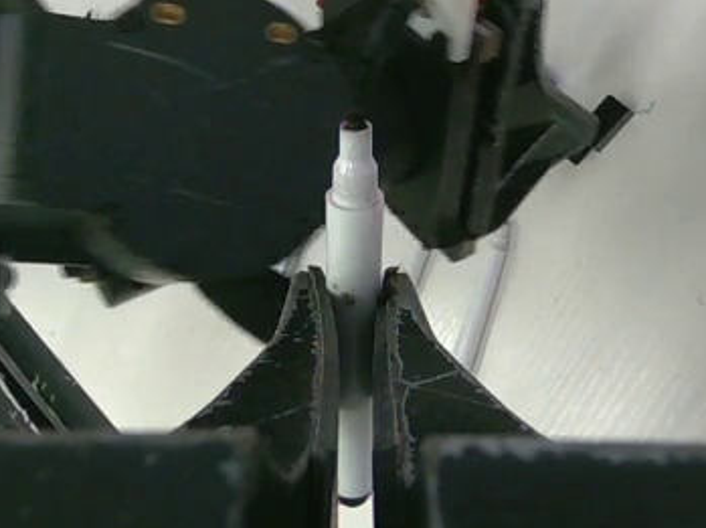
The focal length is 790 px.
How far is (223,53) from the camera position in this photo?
142 mm

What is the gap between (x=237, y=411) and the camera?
0.277 ft

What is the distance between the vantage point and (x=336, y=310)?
12.5cm

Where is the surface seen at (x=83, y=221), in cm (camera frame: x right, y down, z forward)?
(-4.5, -0.7, 13.4)

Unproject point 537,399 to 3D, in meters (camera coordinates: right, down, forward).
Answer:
(0.082, 0.060, 0.355)

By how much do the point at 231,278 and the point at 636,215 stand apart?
9.56 inches

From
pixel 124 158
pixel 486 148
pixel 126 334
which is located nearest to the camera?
pixel 124 158

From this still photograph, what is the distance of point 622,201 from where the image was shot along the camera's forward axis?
34.0 cm

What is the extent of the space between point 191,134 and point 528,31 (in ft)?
0.402

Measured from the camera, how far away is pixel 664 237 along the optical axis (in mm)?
331

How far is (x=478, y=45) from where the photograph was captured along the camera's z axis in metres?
0.213

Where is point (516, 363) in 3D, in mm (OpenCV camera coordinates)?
(74, 44, 360)

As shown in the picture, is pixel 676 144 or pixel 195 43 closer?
pixel 195 43

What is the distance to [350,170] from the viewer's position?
11.7 cm

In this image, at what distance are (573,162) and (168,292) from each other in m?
0.245

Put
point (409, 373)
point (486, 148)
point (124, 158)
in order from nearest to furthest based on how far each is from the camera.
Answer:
point (409, 373), point (124, 158), point (486, 148)

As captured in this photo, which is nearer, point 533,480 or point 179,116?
point 533,480

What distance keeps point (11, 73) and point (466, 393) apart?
0.301ft

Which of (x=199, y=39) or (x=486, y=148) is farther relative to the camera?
(x=486, y=148)

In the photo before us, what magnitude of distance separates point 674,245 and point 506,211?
0.085 metres

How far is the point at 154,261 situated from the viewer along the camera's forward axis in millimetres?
137

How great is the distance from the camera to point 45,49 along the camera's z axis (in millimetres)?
130
